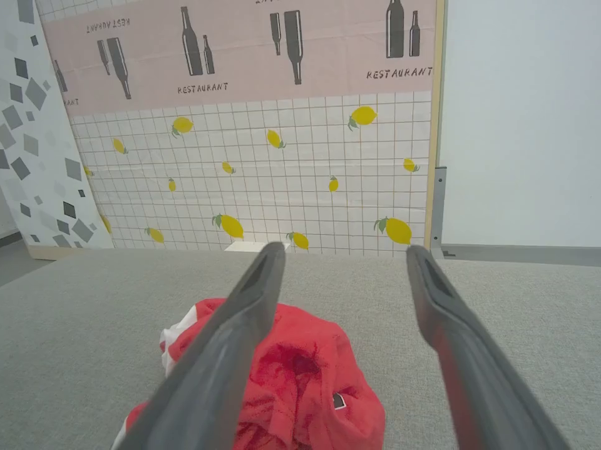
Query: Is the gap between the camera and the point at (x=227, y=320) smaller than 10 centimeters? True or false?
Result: true
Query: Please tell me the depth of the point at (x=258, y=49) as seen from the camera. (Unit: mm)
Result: 880 millimeters
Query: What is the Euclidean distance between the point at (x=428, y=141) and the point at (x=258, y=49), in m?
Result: 0.542 meters
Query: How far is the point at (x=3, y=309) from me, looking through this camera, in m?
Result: 0.468 meters
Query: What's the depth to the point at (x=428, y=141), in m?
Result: 0.826 meters
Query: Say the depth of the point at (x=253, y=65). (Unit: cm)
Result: 90.1 centimeters
